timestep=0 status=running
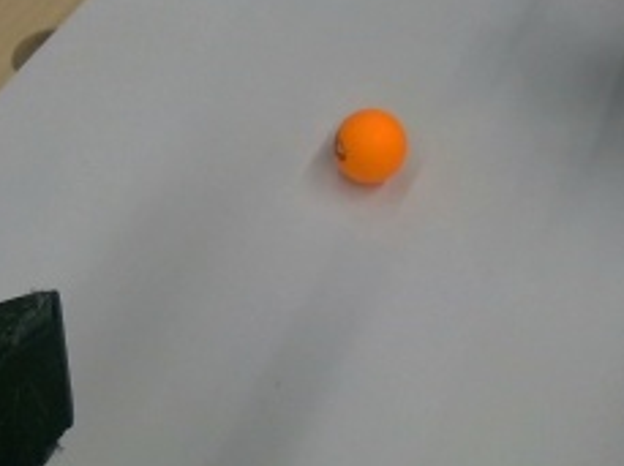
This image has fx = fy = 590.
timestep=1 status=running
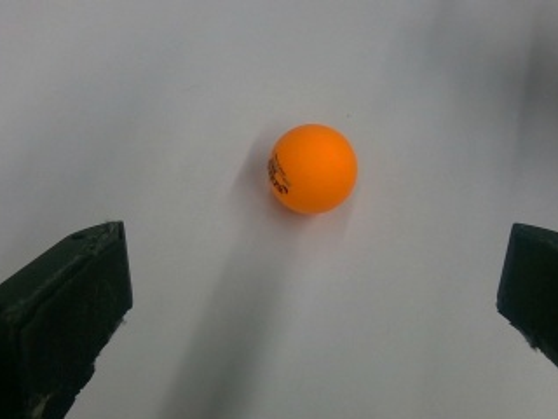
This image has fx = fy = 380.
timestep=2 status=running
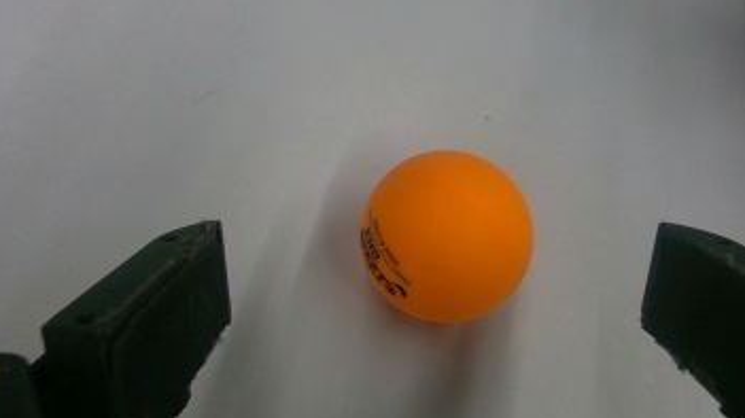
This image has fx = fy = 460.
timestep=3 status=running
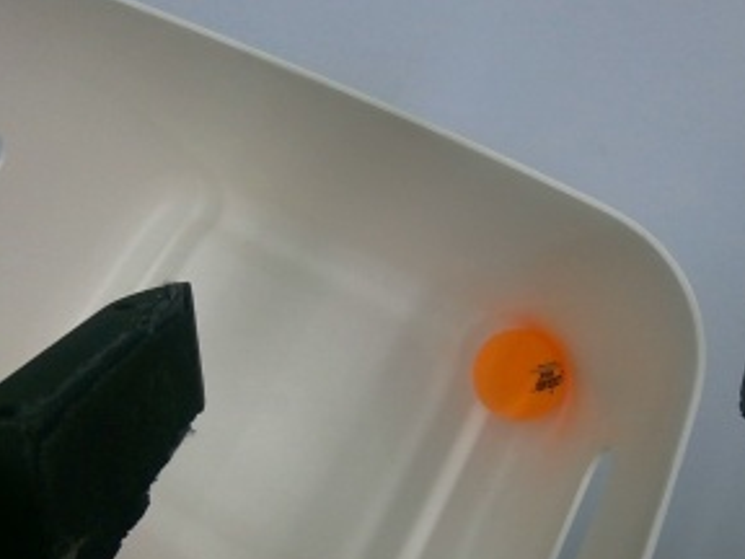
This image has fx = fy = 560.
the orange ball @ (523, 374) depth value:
10 inches
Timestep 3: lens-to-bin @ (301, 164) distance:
9 inches
